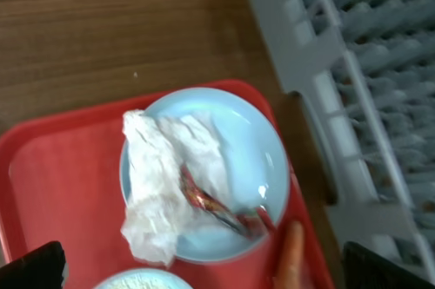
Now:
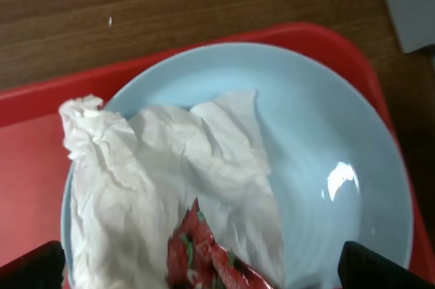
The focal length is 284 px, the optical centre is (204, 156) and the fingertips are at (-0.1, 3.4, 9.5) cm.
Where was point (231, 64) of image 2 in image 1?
[200, 97]
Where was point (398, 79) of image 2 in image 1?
[281, 108]
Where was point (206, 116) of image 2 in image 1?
[188, 121]
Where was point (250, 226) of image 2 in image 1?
[211, 175]
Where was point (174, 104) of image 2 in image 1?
[172, 115]
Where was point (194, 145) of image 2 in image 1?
[183, 134]
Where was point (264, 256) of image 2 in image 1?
[218, 189]
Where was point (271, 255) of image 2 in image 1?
[221, 189]
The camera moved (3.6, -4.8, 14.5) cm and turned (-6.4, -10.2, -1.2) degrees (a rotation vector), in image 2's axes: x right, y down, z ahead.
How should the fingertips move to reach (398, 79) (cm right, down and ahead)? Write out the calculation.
Same point in image 1: (281, 108)
Lens distortion: small
Without the rotation = (281, 108) rotated by (6.4, 10.2, 1.2) degrees = (343, 72)
Parallax in x = 343 − 398 = -55 px
Pixels from centre = 343 − 204 = 139 px
Depth = (focal length × move right − pixels from centre × move ahead) / parallax = (284 × 3.6 − 139 × 14.5) / (-55) = (1022.4 − 2015.5) / (-55) = -993.1 / (-55) = 18.1 cm
Right of the camera ≈ 12.5 cm
Down from the camera ≈ -5.0 cm
Offset = (right, down, depth) − fingertips = (12.5, -5.0, 18.1) − (-0.1, 3.4, 9.5) = (12.6, -8.4, 8.6) cm
Would closing now pinch that exact spot? no
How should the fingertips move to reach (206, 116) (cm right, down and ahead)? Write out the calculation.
Same point in image 1: (188, 121)
Lens distortion: small
Without the rotation = (188, 121) rotated by (6.4, 10.2, 1.2) degrees = (240, 88)
Parallax in x = 240 − 206 = 34 px
Pixels from centre = 240 − 204 = 36 px
Depth = (focal length × move right − pixels from centre × move ahead) / parallax = (284 × 3.6 − 36 × 14.5) / 34 = (1022.4 − 522) / 34 = 500.4 / 34 = 14.7 cm
Right of the camera = (x − centre x) × depth / focal length = (206 − 204) × 14.7 / 284 = 0.1 cm
Down from the camera = (y − centre y) × depth / focal length = (116 − 156) × 14.7 / 284 = -2.1 cm
Offset = (right, down, depth) − fingertips = (0.1, -2.1, 14.7) − (-0.1, 3.4, 9.5) = (0.2, -5.5, 5.2) cm
Would closing now pinch that exact spot? no
